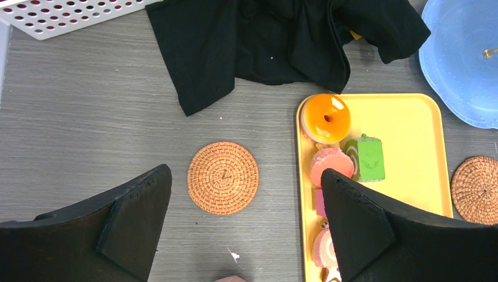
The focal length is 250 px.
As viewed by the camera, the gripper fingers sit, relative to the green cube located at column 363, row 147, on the left.
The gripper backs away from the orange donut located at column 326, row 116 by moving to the left.
